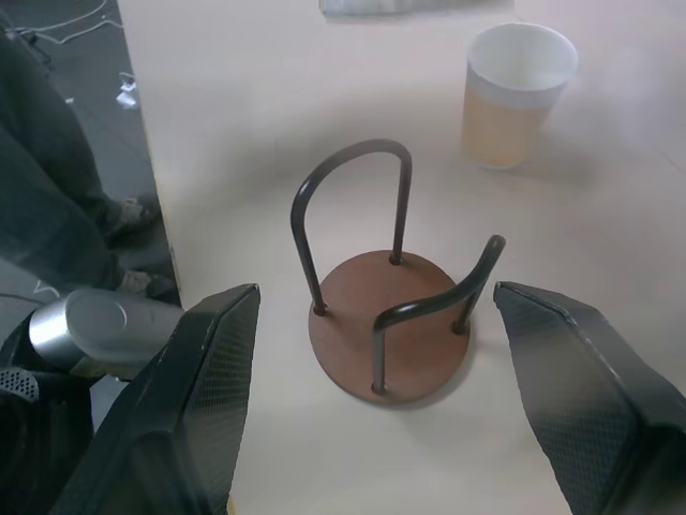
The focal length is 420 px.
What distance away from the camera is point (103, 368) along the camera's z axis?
398 mm

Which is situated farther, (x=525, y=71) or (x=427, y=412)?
(x=525, y=71)

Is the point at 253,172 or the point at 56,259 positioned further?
the point at 56,259

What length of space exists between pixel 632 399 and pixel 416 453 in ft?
0.673

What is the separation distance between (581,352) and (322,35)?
45.5 centimetres

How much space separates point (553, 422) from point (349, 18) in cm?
48.0

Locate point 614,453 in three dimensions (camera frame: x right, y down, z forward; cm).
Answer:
(4.2, 2.9, 6.3)

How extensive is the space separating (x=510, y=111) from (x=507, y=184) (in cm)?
6.6

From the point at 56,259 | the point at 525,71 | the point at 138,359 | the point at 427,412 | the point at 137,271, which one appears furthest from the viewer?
the point at 137,271

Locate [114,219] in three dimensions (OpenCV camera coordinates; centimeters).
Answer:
(-56.5, -9.6, 106.4)

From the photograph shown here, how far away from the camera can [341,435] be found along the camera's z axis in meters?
0.251

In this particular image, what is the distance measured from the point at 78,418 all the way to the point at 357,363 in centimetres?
26.3

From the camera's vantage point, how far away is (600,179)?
33.5 centimetres

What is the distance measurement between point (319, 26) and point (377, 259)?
0.297 meters

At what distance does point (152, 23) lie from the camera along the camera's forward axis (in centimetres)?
47.3

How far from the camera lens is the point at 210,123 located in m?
0.392

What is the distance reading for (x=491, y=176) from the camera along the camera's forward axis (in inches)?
13.46

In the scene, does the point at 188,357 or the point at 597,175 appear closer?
the point at 188,357

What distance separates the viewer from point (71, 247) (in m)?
0.840

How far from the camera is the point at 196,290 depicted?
30.9 centimetres

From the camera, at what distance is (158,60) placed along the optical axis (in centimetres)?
44.1

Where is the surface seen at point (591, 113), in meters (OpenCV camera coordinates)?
(0.224, -0.127, 0.369)

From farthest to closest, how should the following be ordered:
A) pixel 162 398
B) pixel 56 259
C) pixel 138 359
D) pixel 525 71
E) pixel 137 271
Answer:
pixel 137 271 → pixel 56 259 → pixel 138 359 → pixel 525 71 → pixel 162 398
